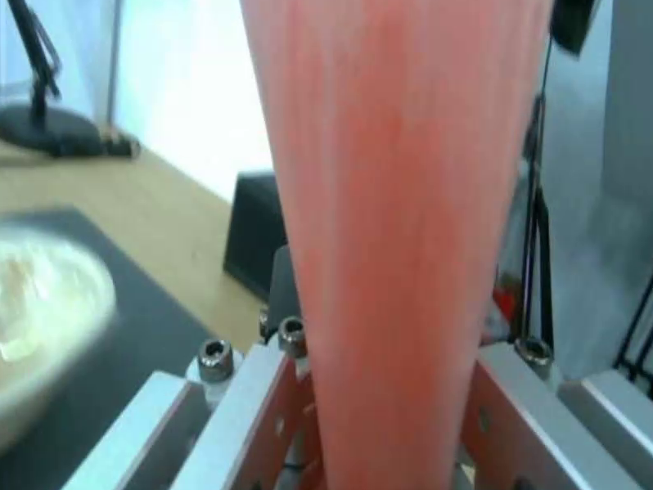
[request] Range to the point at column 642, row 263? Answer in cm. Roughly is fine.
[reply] The camera is 208cm from the point at column 642, row 263.
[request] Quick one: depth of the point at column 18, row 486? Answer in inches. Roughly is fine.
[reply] That's 9in.
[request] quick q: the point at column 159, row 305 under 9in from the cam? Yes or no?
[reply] No.
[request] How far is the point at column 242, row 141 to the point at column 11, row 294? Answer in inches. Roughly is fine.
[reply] About 16in, straight-line.
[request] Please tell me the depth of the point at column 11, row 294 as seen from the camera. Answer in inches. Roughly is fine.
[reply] Roughly 11in from the viewpoint.
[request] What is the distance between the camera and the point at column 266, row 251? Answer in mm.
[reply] Close to 428mm.
